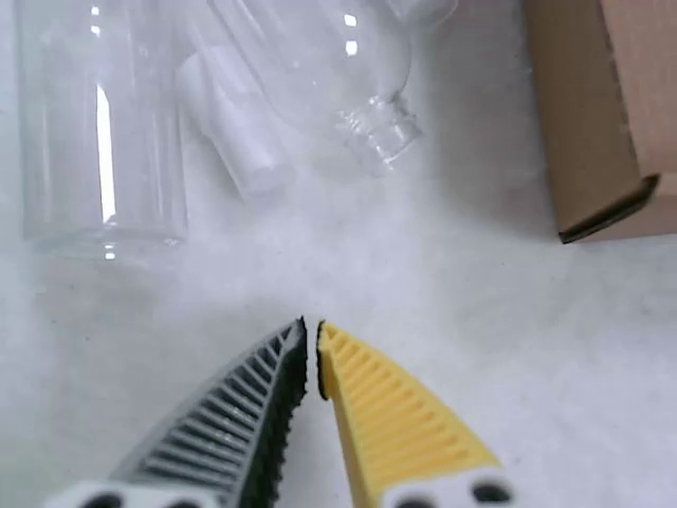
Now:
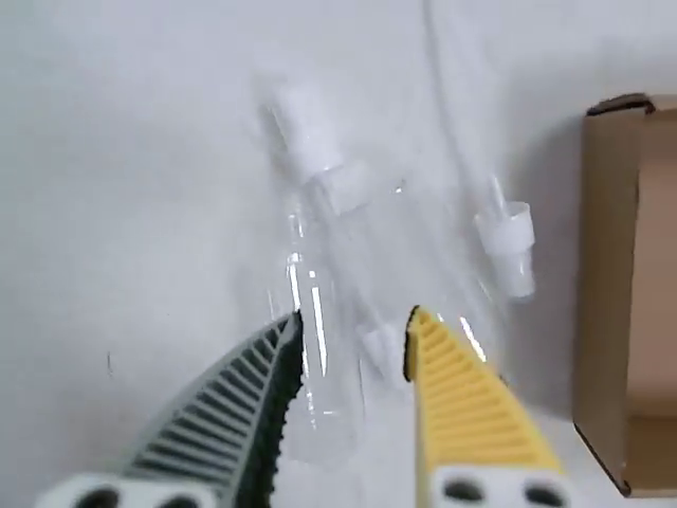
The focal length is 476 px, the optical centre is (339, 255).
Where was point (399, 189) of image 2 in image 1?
out of view
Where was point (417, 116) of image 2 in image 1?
out of view
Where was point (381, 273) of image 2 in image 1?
[256, 41]
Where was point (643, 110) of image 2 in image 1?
out of view
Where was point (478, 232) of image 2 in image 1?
out of view
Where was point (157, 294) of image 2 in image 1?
out of view
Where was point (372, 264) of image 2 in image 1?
[245, 30]
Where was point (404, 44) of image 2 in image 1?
out of view
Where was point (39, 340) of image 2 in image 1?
out of view
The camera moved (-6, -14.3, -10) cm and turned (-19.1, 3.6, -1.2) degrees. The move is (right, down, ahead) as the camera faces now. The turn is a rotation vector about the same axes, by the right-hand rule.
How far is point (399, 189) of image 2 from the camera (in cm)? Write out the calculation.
In image 1: out of view, so can't triangulate
Depth by eye: about 23.4 cm
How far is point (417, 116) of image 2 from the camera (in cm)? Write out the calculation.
In image 1: out of view, so can't triangulate
Depth by eye: about 22.9 cm
